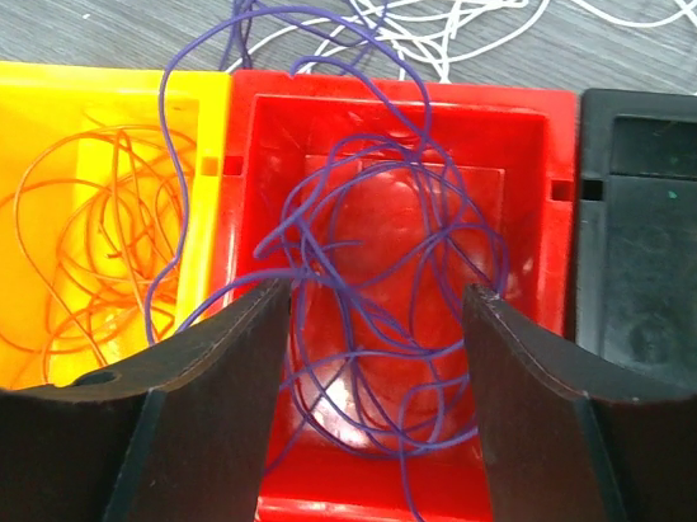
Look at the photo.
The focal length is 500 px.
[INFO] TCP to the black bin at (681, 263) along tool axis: 5.7 centimetres
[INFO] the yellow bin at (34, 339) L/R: left
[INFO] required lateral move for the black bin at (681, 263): right
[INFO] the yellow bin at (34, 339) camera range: 23.4 centimetres
